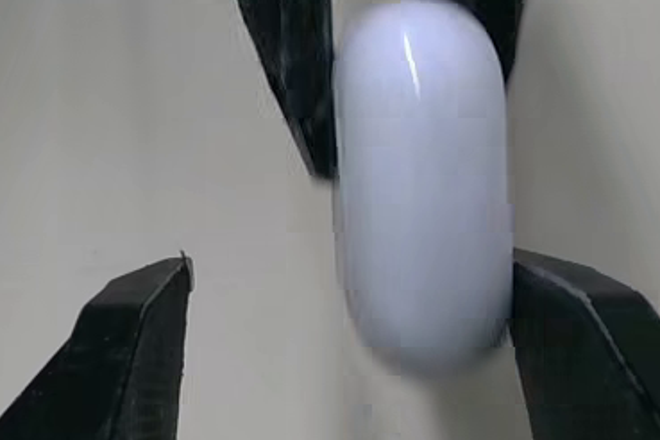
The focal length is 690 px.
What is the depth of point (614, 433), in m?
0.068
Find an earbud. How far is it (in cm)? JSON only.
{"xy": [423, 217], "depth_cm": 8.6}
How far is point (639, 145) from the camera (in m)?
0.228
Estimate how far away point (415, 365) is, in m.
0.091
